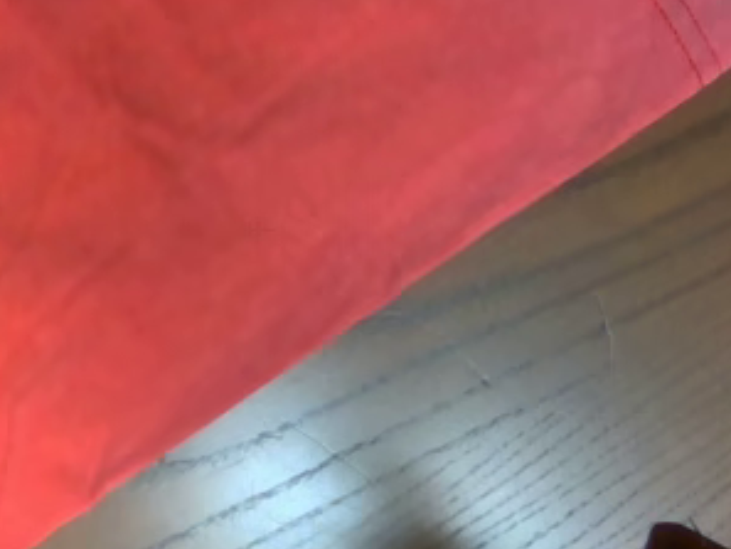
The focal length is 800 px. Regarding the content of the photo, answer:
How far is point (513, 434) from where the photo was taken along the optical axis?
31.6 centimetres

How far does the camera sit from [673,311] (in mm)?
309

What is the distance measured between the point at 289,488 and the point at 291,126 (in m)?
0.14

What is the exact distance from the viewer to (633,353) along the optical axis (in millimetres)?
312

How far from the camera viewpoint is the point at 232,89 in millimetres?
276

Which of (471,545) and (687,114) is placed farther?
(471,545)

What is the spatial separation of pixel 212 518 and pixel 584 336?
16.0 centimetres

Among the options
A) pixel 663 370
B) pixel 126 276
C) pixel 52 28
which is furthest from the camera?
pixel 663 370

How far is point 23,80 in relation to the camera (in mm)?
270

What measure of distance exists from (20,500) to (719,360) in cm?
27.6

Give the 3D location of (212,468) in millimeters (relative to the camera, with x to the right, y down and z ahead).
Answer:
(-61, 78, 311)

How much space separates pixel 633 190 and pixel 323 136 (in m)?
0.11

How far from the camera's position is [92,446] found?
0.30 m

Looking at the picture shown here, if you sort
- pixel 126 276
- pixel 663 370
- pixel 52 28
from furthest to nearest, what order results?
pixel 663 370, pixel 126 276, pixel 52 28

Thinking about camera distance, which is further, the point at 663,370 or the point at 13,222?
the point at 663,370

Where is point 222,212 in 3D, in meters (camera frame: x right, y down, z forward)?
(-0.052, -0.022, 0.287)

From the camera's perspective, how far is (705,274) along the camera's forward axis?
0.31 m

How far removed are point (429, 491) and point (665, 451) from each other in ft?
0.29

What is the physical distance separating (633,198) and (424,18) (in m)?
0.10

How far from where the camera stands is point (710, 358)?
314 millimetres

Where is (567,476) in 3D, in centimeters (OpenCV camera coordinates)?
(7.6, 7.8, 32.2)

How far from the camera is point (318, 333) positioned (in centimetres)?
30.1

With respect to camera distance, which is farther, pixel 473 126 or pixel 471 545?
pixel 471 545
